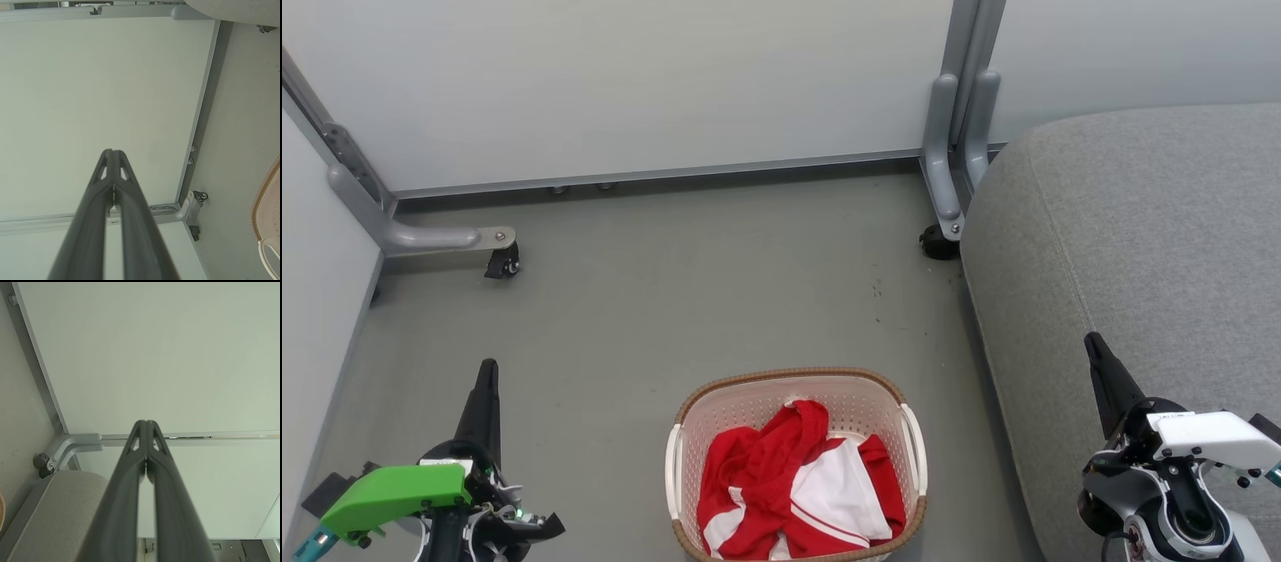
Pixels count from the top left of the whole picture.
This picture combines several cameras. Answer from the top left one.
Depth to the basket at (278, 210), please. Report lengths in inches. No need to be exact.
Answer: about 19 inches
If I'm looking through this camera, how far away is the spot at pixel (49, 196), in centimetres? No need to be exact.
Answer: about 96 centimetres
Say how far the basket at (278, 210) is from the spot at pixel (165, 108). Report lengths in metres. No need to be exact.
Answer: about 0.50 metres
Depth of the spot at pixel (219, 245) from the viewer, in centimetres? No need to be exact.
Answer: about 92 centimetres
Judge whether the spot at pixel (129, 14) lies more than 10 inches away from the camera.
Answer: yep
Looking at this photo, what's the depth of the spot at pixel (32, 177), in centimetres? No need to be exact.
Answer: about 87 centimetres
